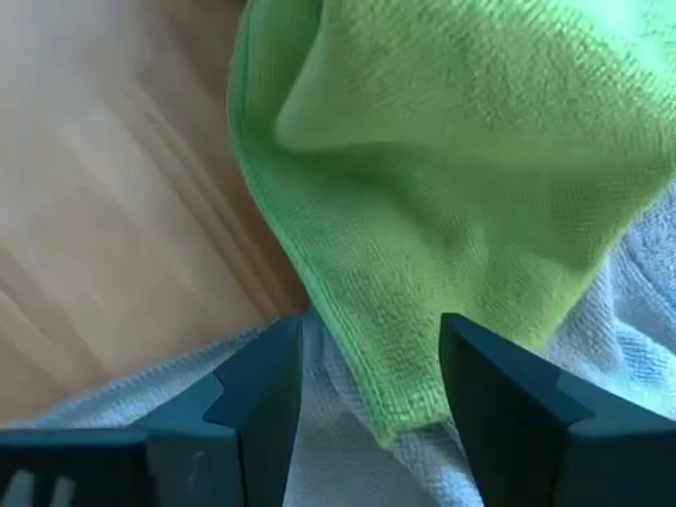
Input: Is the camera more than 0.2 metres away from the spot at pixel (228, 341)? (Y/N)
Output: N.
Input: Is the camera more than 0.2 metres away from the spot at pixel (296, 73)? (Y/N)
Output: N.
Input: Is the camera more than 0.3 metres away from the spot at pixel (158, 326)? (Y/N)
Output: N.
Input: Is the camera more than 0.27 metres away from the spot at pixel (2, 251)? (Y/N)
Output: N.
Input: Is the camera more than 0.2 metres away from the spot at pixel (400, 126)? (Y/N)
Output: N.
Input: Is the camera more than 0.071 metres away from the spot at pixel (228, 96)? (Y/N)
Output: Y.
